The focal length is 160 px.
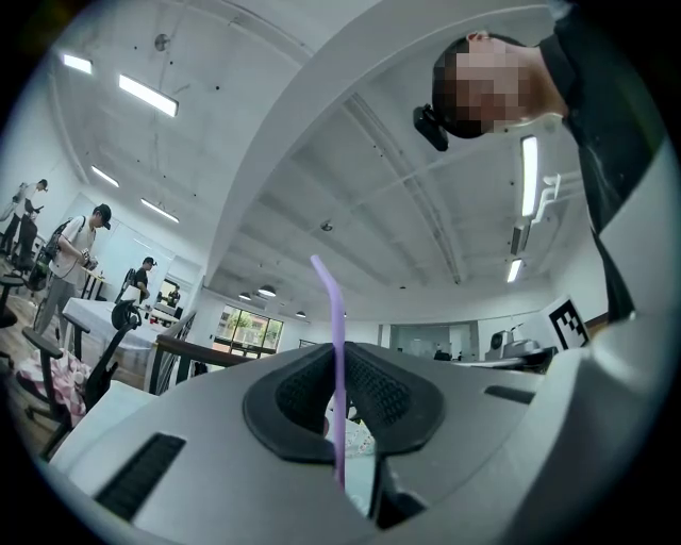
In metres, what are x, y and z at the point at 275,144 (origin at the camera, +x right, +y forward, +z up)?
(-0.379, 0.784, 0.733)

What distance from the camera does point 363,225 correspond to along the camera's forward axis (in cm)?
326.9

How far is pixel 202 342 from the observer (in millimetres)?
5421

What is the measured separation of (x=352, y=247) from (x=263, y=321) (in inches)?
246.46

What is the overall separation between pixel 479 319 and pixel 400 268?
118.52 inches

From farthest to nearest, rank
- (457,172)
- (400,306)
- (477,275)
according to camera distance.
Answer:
(400,306), (477,275), (457,172)

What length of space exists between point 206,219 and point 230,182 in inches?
78.69

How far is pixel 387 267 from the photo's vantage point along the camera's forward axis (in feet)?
16.26

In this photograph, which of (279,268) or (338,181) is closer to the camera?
(338,181)

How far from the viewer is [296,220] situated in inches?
142.85

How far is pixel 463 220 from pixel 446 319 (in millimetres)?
3531

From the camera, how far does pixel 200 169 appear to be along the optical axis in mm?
2430

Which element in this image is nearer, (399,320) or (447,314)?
(447,314)

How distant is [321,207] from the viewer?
10.328ft

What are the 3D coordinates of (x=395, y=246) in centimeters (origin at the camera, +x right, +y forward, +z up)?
(142.4, 390.2, 52.0)

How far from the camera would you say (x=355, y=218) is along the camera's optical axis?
10.272 ft

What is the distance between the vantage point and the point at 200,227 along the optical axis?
160.02 inches

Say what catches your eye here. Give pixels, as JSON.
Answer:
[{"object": "thin lilac plastic straw", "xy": [336, 318]}]
